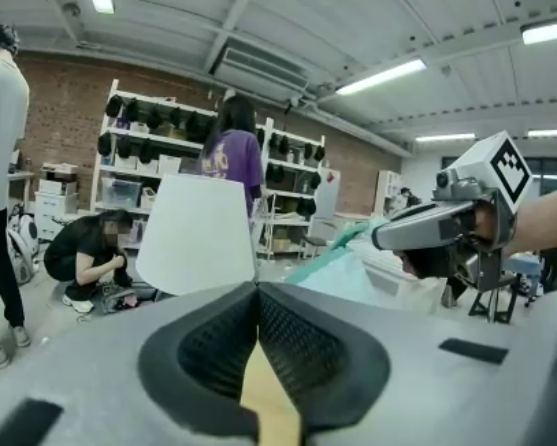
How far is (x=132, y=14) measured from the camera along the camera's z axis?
1298mm

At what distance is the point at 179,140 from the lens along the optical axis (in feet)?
6.857

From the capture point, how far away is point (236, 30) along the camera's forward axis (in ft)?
5.870

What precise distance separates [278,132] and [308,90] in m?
1.228

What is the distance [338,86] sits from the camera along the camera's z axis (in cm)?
268.3

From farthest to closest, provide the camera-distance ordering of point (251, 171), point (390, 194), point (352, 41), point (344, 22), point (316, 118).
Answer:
point (390, 194)
point (316, 118)
point (352, 41)
point (344, 22)
point (251, 171)

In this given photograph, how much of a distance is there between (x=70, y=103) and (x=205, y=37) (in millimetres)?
2134

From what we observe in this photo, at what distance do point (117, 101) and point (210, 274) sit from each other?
2.464 m

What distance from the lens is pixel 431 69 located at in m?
1.978

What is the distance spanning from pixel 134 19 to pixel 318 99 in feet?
10.056

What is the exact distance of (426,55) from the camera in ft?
5.308

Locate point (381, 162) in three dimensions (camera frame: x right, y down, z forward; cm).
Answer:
(279.8, -155.0, 515.1)

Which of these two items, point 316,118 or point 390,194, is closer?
point 316,118

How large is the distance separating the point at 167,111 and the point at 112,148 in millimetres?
790

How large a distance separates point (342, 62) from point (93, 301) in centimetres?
381.3

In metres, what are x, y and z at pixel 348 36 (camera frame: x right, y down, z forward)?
(0.880, -2.096, 1.740)

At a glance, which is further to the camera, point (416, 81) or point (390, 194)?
point (390, 194)

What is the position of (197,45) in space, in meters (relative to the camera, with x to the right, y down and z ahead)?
(-1.104, -2.455, 2.077)

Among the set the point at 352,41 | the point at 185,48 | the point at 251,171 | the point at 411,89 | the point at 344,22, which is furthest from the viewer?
the point at 411,89

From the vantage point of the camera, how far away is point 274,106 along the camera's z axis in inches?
129.68

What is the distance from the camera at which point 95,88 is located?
71.30 inches

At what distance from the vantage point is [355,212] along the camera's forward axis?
4.912 metres

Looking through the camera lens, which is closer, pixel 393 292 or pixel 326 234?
pixel 393 292
